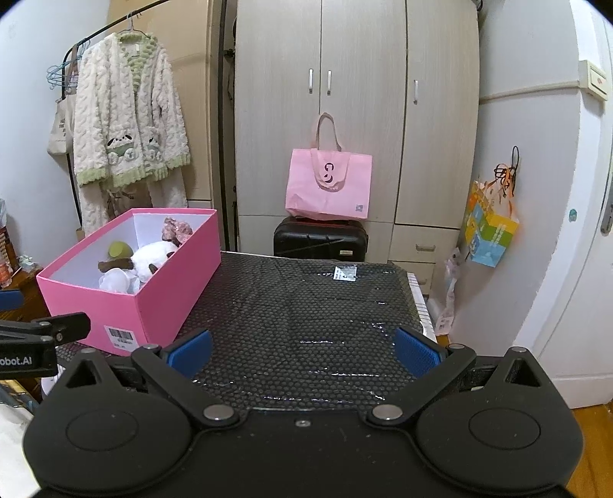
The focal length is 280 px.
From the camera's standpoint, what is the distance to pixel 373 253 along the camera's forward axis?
130.1 cm

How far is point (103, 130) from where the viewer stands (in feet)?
2.44

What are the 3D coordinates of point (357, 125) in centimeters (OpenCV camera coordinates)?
(22.2, -56.2, 103.6)

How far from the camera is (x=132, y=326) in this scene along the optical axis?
28.1 cm

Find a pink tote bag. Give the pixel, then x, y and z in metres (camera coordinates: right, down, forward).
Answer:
[330,184], at (0.105, -0.307, 1.045)

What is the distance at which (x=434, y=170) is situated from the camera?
1.09 m

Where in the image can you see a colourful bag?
(490, 230)

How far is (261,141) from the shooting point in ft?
3.60

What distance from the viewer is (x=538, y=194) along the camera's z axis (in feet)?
2.01

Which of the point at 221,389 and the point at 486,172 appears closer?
the point at 221,389

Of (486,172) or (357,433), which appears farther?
(486,172)

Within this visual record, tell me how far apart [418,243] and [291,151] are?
708 mm

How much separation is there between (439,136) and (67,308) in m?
1.30

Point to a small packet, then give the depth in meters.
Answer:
(345, 273), 0.523 meters

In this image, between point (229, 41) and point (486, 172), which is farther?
point (229, 41)

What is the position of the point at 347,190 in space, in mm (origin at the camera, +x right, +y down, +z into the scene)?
(169, -284, 1038)

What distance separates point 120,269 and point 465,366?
45.6 centimetres

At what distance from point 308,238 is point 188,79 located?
95.0 cm

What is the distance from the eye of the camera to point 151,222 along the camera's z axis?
0.53 m

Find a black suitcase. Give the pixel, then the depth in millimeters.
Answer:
(320, 238), 1041 millimeters

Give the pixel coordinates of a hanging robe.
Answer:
[127, 126]

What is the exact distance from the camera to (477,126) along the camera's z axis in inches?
39.73

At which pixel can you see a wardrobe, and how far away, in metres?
[356,115], 1.017 metres
